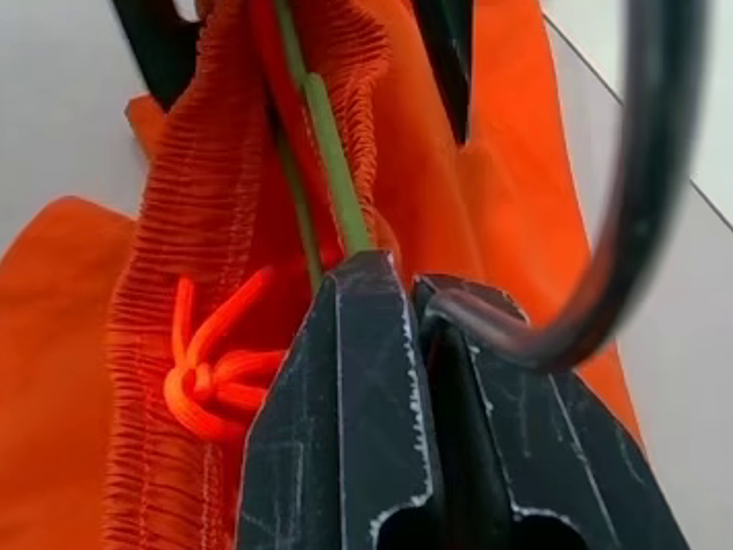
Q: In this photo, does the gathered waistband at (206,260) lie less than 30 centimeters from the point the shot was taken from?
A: Yes
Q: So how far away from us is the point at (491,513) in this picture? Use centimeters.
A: About 6.1 centimeters
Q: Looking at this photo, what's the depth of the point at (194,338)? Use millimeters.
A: About 143 millimeters
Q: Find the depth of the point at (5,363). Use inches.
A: About 10.2 inches
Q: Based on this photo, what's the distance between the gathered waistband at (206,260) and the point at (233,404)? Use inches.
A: About 1.2 inches
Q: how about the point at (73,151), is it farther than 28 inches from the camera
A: No
